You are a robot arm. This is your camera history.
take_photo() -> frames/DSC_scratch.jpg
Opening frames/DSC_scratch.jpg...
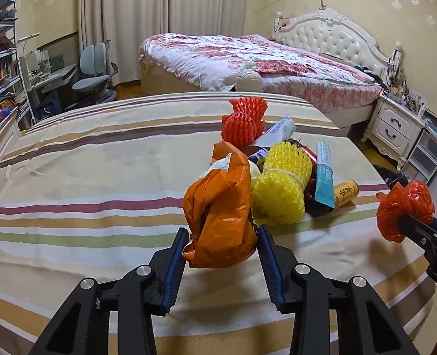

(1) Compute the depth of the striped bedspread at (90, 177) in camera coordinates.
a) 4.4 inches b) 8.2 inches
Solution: b
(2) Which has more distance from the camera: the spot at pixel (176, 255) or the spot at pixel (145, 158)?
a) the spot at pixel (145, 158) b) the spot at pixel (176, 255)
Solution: a
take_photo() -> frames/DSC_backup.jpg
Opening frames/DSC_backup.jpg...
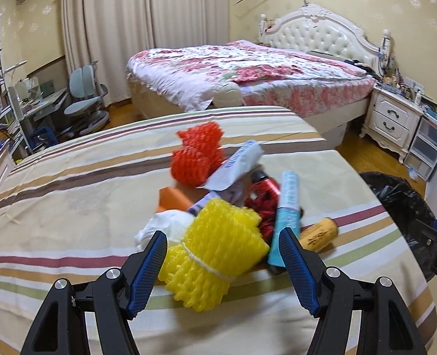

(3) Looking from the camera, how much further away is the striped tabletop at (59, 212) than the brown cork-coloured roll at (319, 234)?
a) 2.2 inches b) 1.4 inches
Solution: a
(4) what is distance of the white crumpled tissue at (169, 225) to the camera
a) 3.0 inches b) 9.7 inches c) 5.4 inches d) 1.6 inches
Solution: c
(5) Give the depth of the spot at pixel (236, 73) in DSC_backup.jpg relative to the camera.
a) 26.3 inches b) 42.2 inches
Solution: a
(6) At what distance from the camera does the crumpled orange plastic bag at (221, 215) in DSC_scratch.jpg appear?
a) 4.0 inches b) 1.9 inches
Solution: a
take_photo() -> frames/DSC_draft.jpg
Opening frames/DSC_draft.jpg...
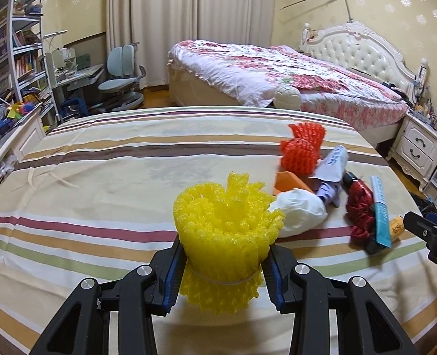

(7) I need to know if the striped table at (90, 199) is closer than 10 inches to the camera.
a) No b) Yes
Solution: b
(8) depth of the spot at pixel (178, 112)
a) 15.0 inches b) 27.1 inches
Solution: a
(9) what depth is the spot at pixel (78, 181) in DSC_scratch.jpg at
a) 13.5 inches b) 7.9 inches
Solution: b
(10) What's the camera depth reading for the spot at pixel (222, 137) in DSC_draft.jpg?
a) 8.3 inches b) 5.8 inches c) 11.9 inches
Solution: c
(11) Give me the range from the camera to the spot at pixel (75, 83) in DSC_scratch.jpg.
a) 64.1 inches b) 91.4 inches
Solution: a
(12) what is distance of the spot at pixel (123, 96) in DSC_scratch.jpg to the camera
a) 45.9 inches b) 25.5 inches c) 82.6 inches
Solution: c
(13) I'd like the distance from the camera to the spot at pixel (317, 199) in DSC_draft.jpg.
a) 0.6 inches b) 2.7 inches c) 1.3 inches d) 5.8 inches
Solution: d
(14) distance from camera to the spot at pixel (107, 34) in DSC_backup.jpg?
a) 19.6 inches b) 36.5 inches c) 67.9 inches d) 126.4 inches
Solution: c
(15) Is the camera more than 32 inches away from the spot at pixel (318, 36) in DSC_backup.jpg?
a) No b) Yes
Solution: b
